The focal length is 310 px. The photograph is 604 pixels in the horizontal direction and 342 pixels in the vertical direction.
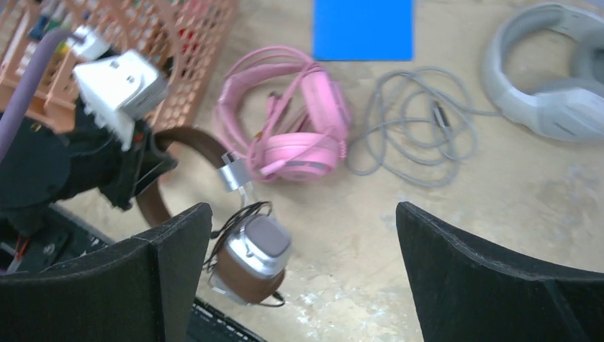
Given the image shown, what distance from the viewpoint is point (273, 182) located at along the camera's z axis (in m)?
0.490

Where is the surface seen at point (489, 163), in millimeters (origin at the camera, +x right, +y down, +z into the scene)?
(283, -12, 465)

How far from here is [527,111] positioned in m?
0.419

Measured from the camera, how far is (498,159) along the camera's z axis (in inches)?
18.27

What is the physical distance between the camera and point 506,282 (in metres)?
0.067

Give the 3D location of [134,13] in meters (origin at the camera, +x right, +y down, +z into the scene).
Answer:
(-0.231, -0.217, 0.432)

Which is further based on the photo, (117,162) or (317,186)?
(317,186)

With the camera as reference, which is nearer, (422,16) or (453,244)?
(453,244)

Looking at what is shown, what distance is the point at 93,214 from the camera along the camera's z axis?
51.0cm

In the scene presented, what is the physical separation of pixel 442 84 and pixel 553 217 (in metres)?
0.256

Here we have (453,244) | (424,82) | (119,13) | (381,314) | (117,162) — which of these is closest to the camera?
(453,244)

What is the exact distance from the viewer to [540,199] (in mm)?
452

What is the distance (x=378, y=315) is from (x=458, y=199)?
0.686ft

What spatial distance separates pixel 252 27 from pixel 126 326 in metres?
0.526

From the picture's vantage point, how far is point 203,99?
51.7cm

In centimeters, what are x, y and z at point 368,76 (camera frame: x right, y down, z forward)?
(10.6, -15.0, 49.7)

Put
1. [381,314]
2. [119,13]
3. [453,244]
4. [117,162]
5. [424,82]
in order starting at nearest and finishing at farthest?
[453,244]
[117,162]
[119,13]
[381,314]
[424,82]

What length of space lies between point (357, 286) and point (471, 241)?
39.8cm

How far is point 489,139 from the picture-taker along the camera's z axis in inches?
18.45

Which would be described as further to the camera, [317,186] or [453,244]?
[317,186]

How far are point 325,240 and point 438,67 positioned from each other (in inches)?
12.71

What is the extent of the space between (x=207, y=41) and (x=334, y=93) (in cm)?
22.8

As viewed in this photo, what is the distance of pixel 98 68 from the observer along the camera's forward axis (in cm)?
24.3
